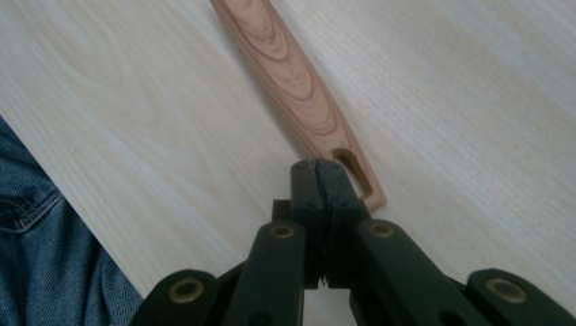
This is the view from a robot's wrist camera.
Q: If I'm looking through this camera, how far away is the spot at pixel (550, 193)?
A: 6.7 cm B: 23.6 cm C: 44.5 cm D: 12.5 cm
A: D
Q: Checking: how far is the spot at pixel (417, 227) from my camera right now?
A: 7.5 cm B: 13.4 cm
A: B
Q: How far does the camera sit from the spot at pixel (508, 257)?
A: 12.7 cm B: 6.2 cm C: 8.9 cm
A: A
Q: The spot at pixel (531, 125) or the spot at pixel (82, 74): which one is nearer the camera?
A: the spot at pixel (82, 74) B: the spot at pixel (531, 125)
A: B
Q: Could you estimate how far the spot at pixel (154, 219) is from the camera?
A: 7.6 cm B: 15.5 cm
A: B
Q: If I'm looking through this camera, how far away is the spot at pixel (139, 132)?
A: 24.5 cm B: 15.8 cm
A: B
